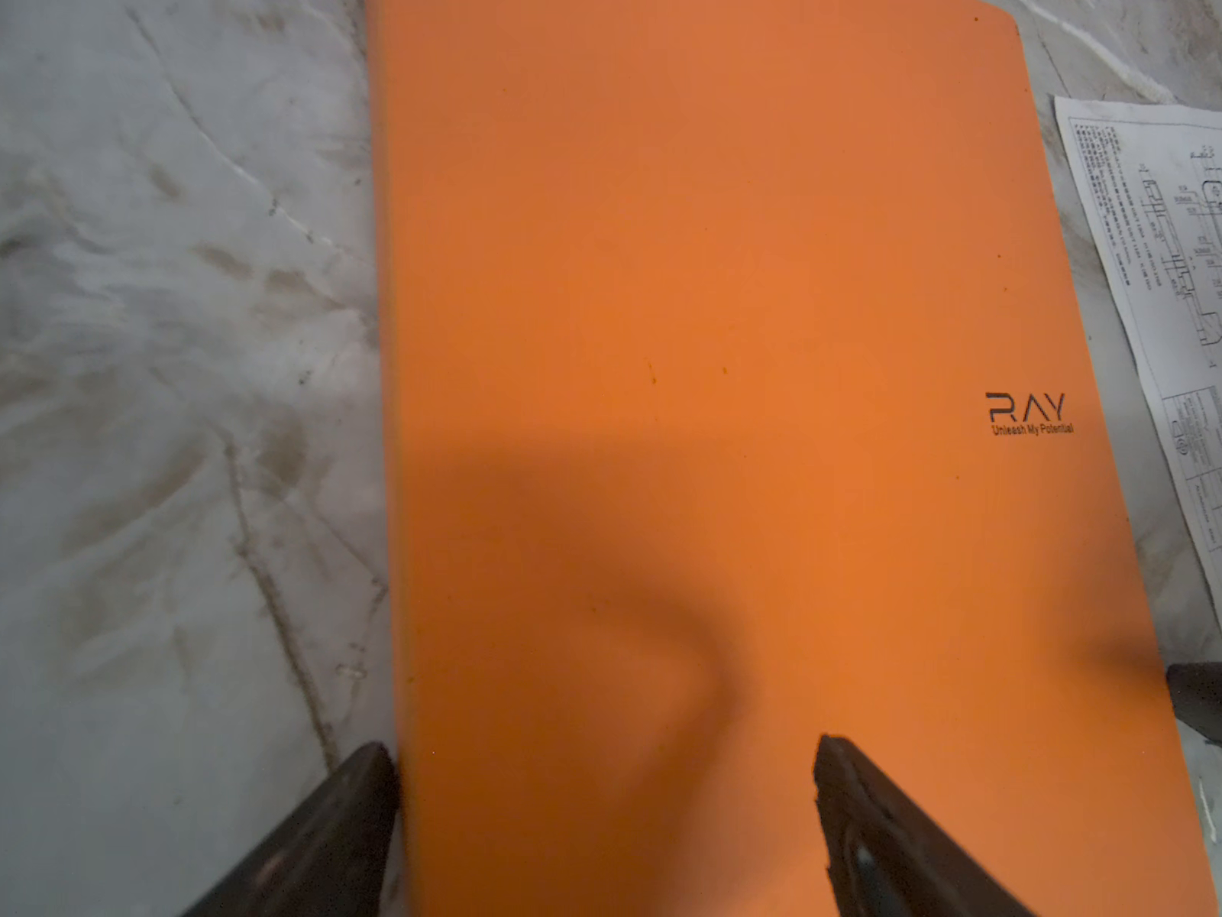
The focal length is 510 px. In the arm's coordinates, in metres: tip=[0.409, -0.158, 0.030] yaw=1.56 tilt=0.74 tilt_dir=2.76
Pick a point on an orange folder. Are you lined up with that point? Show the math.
Orange folder: pixel (758, 517)
Spot straight below the gripper: (588, 764)
Gap right in the picture ≈ 0.040 m
Gap up in the picture ≈ 0.046 m
Picture right, in the arm's axes = (cos(yaw), sin(yaw)) = (cos(1.56), sin(1.56)) = (0.011, 1.000)
Picture up, in the arm's axes = (-sin(yaw), cos(yaw)) = (-1.000, 0.011)
Move = gap right × picture right + gap up × picture up = 0.040 × (0.011, 1.000) + 0.046 × (-1.000, 0.011) = (-0.046, 0.041) m
Target = tip + move = (0.409, -0.158) + (-0.046, 0.041) = (0.363, -0.117) m
Length of the move = √((-0.046)² + 0.041²) = 0.062 m
Lined up (within 0.02 m)? 0.062 ≥ 0.02, so no
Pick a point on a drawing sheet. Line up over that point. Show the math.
Drawing sheet: pixel (1155, 160)
Spot straight below the gripper: (588, 764)
Gap right in the picture ≈ 0.269 m
Gap up in the picture ≈ 0.209 m
Picture right, in the arm's axes = (cos(yaw), sin(yaw)) = (cos(1.56), sin(1.56)) = (0.011, 1.000)
Picture up, in the arm's axes = (-sin(yaw), cos(yaw)) = (-1.000, 0.011)
Move = gap right × picture right + gap up × picture up = 0.269 × (0.011, 1.000) + 0.209 × (-1.000, 0.011) = (-0.206, 0.271) m
Target = tip + move = (0.409, -0.158) + (-0.206, 0.271) = (0.203, 0.113) m
Length of the move = √((-0.206)² + 0.271²) = 0.340 m
Lined up before the move (within 0.02 m)? 0.340 ≥ 0.02, so no
